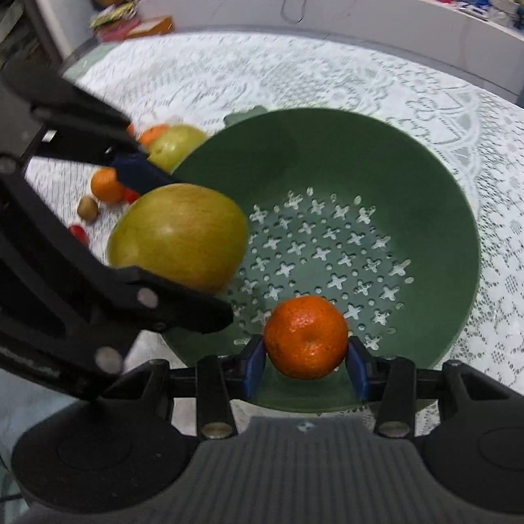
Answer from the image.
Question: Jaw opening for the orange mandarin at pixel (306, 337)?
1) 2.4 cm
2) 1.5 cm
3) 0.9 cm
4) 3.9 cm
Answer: 4)

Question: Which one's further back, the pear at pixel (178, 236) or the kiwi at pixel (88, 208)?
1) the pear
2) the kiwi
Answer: 2)

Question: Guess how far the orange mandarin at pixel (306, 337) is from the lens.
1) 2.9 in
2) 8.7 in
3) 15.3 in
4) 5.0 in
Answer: 4)

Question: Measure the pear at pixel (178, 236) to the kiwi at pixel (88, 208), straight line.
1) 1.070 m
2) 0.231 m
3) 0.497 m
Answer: 2)

